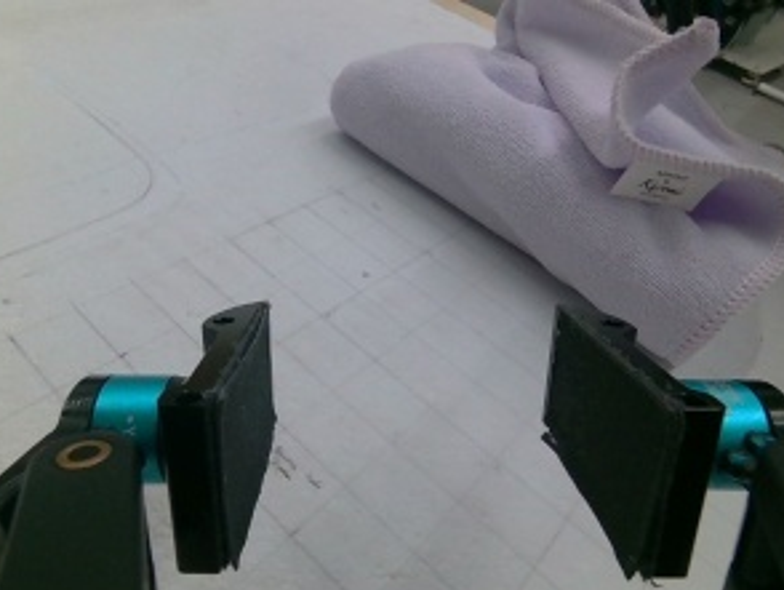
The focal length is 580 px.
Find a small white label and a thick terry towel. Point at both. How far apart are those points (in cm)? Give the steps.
Small white label: pixel (654, 182), depth ≈ 19.1 cm
Thick terry towel: pixel (518, 126), depth ≈ 21.7 cm
Difference across the image ≈ 4.7 cm
Depth difference = 21.7 − 19.1 = 2.6 cm
Total distance = √(difference across the image² + depth difference²) = √(4.7² + 2.6²) = 5.4 cm
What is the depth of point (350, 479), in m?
0.155
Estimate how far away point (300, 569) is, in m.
0.135
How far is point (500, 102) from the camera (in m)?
0.225
